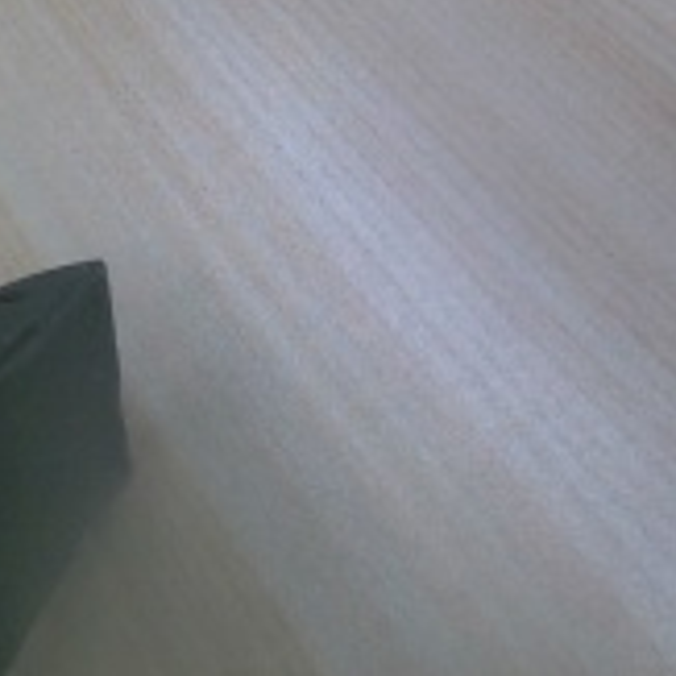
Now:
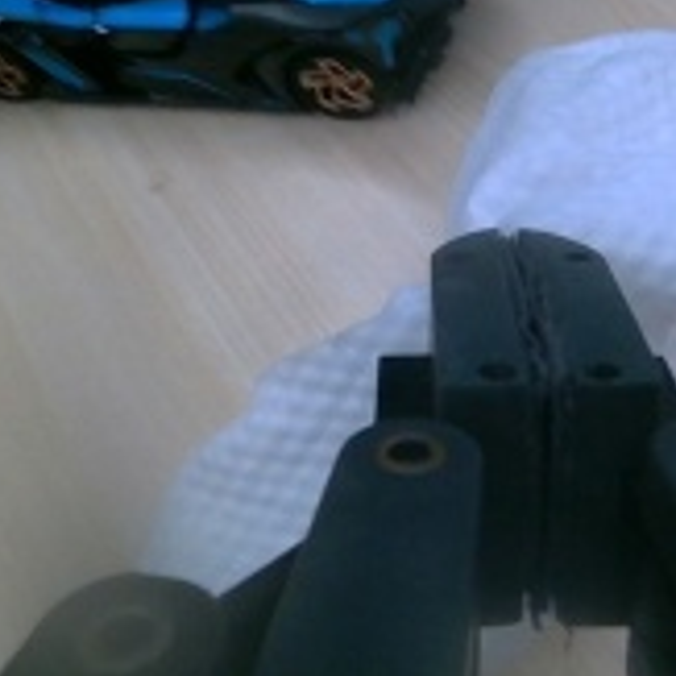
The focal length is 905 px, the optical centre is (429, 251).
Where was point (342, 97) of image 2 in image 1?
out of view
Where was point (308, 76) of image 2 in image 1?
out of view
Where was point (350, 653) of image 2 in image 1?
on the gripper
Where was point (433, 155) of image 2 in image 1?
out of view
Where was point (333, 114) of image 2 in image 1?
out of view
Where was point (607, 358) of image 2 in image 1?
on the gripper
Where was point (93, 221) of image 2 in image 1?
out of view
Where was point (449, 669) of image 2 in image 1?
on the gripper
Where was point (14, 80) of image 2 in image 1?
out of view
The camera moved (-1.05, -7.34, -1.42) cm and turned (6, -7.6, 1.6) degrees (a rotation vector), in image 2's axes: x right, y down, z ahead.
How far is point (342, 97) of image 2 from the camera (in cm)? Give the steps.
In image 1: out of view, so can't triangulate
Depth ≈ 20.2 cm
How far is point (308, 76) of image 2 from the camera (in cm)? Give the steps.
In image 1: out of view, so can't triangulate
Depth ≈ 19.8 cm
